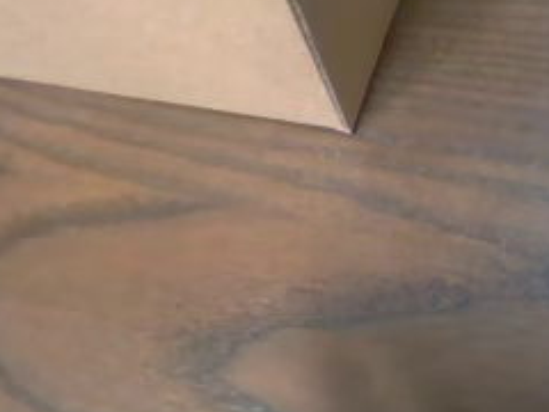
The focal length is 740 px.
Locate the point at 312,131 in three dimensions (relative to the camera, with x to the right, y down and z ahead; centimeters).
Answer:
(1.1, -2.2, 22.4)

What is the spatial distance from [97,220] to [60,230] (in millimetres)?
13

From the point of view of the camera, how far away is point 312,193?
0.215m

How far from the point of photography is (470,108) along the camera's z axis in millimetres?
211

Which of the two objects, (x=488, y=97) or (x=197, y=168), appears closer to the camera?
(x=488, y=97)

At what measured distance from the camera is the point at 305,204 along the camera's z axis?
8.40 inches

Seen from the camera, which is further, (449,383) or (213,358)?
(213,358)

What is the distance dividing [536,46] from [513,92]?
0.017 meters

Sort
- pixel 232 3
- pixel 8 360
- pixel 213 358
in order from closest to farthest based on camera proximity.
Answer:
pixel 232 3
pixel 213 358
pixel 8 360

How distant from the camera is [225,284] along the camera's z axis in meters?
0.210

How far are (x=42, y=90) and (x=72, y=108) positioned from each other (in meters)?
0.018

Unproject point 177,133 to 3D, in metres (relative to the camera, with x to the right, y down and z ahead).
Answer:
(-0.031, -0.023, 0.240)

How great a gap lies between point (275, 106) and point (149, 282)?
0.064 meters

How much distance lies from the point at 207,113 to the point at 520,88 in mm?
96

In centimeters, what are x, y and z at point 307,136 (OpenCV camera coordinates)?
(1.0, -2.1, 22.4)

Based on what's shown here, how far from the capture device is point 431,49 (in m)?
0.224

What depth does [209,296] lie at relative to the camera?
0.689ft

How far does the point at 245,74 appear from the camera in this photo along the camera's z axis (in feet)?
0.678

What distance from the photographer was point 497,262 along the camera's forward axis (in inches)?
7.43

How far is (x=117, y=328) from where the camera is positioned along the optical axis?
21.5 centimetres

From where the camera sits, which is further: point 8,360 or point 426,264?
point 8,360

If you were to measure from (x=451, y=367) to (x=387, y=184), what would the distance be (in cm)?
5.4

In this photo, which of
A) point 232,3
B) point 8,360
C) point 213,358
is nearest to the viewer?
point 232,3
